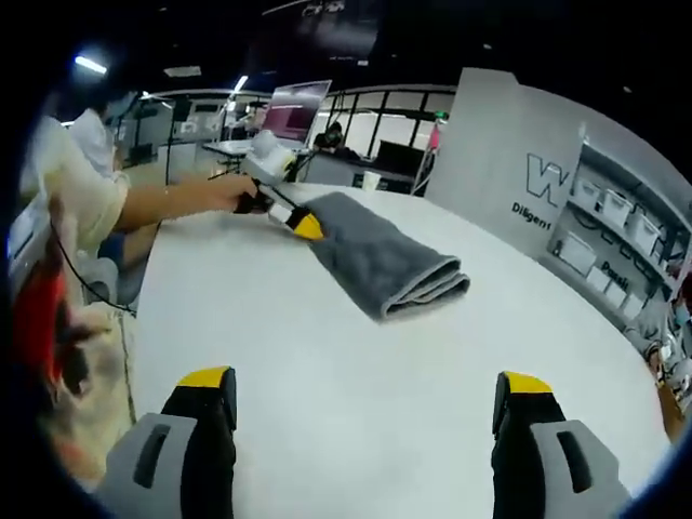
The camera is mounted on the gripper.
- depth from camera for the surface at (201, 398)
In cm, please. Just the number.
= 6.5
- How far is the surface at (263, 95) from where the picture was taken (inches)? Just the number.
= 166.6
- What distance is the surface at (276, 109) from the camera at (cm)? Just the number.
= 67.2
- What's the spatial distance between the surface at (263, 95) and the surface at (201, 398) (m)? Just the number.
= 6.623
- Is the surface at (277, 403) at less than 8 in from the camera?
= Yes.
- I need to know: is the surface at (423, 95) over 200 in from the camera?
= No.
